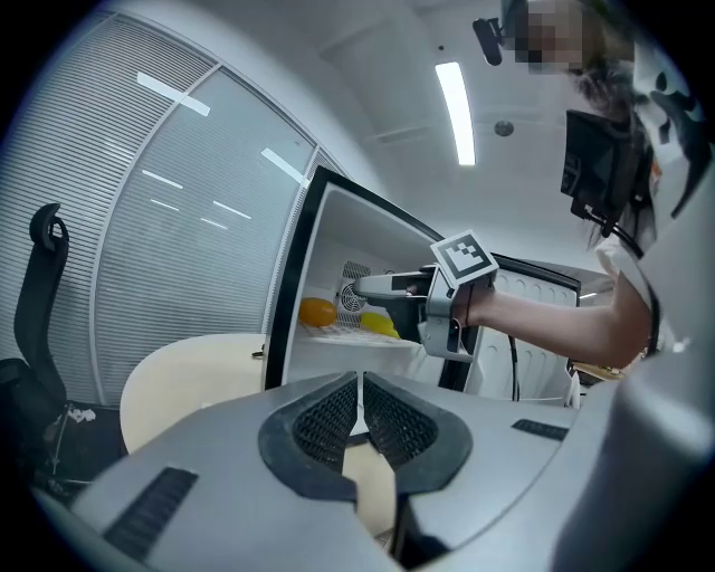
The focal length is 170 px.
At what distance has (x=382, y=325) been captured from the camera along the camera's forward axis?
440mm

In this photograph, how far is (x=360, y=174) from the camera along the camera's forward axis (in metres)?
1.890

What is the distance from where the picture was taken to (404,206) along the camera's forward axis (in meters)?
2.954

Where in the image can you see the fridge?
[294,279]

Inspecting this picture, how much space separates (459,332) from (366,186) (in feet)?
7.558

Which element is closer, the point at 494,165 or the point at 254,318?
the point at 254,318

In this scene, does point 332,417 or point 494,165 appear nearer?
point 332,417

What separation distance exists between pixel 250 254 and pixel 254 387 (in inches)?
36.39

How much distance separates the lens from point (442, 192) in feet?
8.519

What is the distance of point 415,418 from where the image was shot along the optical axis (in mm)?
63

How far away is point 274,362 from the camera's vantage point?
19.3 centimetres

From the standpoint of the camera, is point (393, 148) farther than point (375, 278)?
Yes

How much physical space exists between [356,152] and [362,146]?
19.8 cm

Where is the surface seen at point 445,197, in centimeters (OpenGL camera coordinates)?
(151.7, 158.8, -257.3)

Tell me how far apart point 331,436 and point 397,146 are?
3.184 meters

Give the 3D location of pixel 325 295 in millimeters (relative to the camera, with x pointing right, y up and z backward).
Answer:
(-87, -22, -436)

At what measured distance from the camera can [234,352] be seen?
1.753ft

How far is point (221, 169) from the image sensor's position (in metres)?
0.738
